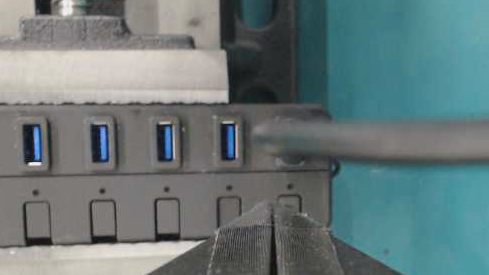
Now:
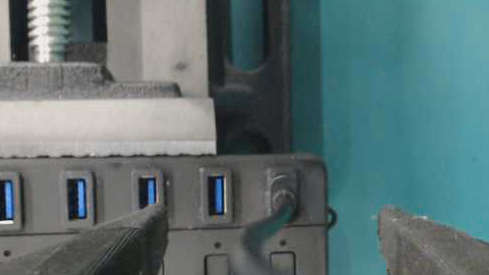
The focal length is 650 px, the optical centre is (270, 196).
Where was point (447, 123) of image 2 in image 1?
[445, 81]
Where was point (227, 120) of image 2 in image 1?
[237, 75]
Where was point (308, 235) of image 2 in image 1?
[313, 180]
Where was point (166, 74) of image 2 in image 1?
[180, 29]
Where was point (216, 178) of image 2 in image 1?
[228, 125]
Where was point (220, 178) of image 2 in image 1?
[232, 125]
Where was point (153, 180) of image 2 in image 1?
[170, 126]
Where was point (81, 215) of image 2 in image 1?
[103, 158]
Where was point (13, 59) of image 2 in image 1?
[38, 13]
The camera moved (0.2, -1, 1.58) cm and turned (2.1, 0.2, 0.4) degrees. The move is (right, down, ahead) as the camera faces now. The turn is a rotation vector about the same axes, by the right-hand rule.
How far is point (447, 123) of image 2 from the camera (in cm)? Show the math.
Match in image 1: (445, 81)
Lens distortion: small
Corrected for the turn = (445, 81) rotated by (-2.1, -0.2, -0.4) degrees = (441, 104)
Shift in y = 104 - 123 = -19 px
Pixels from centre = 104 - 196 = -92 px
Depth = (focal length * move down - pixels from centre * move ahead) / shift = (650 * (-1) - (-92) * 1.58) / (-19) = (-650 - (-145.36)) / (-19) = -504.64 / (-19) = 26.6 cm
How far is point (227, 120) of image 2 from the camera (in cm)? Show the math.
Match in image 1: (237, 75)
Lens distortion: small
Corrected for the turn = (237, 75) rotated by (-2.1, -0.2, -0.4) degrees = (234, 100)
Shift in y = 100 - 120 = -20 px
Pixels from centre = 100 - 196 = -96 px
Depth = (focal length * move down - pixels from centre * move ahead) / shift = (650 * (-1) - (-96) * 1.58) / (-20) = (-650 - (-151.68)) / (-20) = -498.32 / (-20) = 24.9 cm
